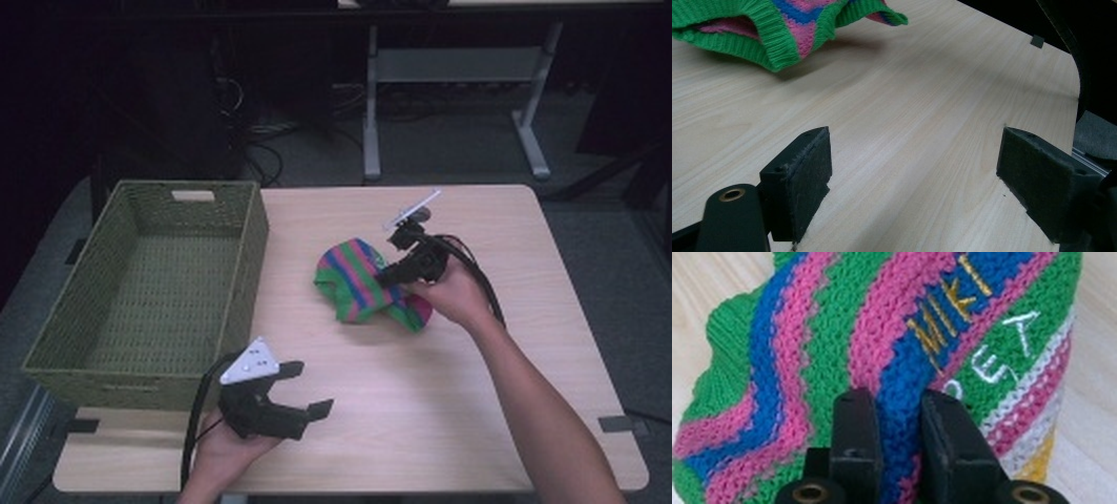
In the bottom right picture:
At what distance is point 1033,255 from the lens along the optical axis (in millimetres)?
119

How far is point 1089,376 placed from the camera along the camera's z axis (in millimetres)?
183

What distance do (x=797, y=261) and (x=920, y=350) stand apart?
0.185ft

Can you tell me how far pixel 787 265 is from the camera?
13.6 cm

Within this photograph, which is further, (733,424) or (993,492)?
(733,424)

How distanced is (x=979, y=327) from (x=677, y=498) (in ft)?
0.475

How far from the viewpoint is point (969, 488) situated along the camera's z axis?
7.4cm

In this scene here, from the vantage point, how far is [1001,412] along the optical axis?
4.27 inches

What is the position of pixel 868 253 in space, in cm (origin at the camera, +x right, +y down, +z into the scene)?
(-0.8, -3.5, 12.3)

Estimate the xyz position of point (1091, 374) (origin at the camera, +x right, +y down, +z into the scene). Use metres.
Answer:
(0.078, -0.001, 0.184)

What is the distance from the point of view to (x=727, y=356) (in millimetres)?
153

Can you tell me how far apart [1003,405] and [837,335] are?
44 millimetres

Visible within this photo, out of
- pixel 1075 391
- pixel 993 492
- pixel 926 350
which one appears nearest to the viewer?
pixel 993 492

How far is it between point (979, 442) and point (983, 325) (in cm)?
4.1

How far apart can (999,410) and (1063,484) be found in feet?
0.262

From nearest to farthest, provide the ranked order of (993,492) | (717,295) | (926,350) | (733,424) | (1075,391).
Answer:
1. (993,492)
2. (926,350)
3. (733,424)
4. (1075,391)
5. (717,295)

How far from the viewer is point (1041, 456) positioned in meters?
0.115

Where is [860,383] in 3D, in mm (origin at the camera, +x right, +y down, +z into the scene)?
(-8, 1, 104)

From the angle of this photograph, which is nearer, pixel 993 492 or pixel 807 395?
pixel 993 492

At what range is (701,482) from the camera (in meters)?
0.119

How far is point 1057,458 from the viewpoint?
0.174m

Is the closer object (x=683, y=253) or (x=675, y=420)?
(x=675, y=420)

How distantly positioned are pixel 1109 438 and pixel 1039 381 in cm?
8.0
